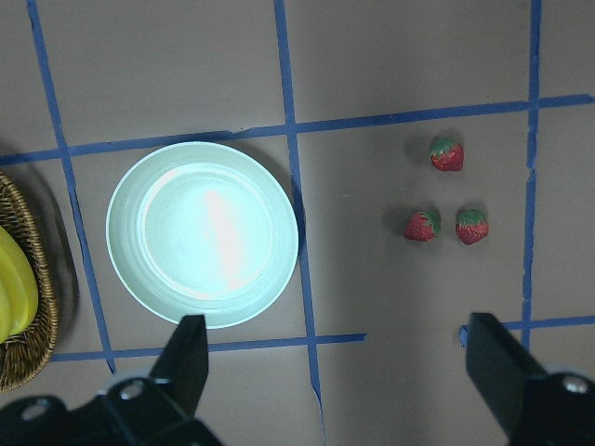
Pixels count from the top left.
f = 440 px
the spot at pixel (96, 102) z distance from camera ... 43.1 centimetres
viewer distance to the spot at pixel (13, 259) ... 43.2 centimetres
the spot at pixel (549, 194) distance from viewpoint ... 44.3 centimetres
